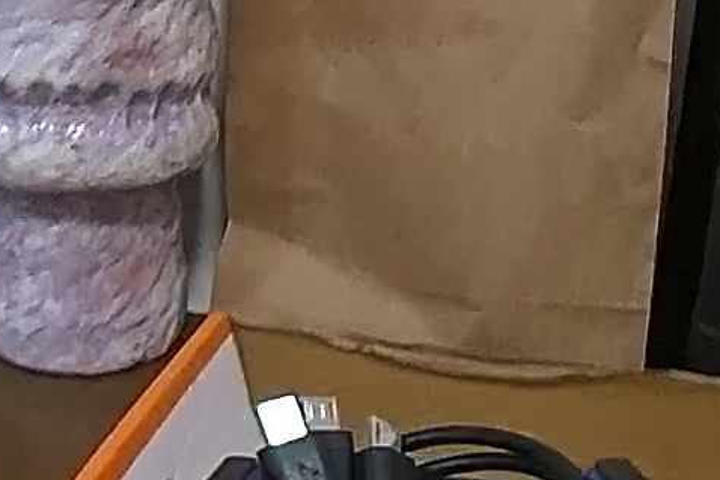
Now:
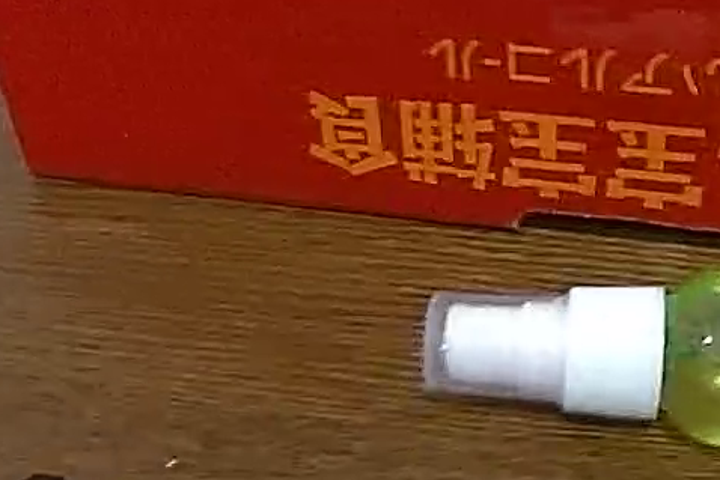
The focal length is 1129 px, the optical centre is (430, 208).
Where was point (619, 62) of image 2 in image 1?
out of view
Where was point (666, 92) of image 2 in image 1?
out of view
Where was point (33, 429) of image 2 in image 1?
out of view
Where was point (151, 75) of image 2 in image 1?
out of view
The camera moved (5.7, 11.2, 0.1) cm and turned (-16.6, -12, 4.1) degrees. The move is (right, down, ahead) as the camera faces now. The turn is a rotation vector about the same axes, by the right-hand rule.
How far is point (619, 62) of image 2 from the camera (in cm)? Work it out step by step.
In image 1: out of view, so can't triangulate
Estimated depth ~ 21.4 cm
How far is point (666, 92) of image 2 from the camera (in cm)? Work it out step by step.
In image 1: out of view, so can't triangulate
Estimated depth ~ 21.5 cm
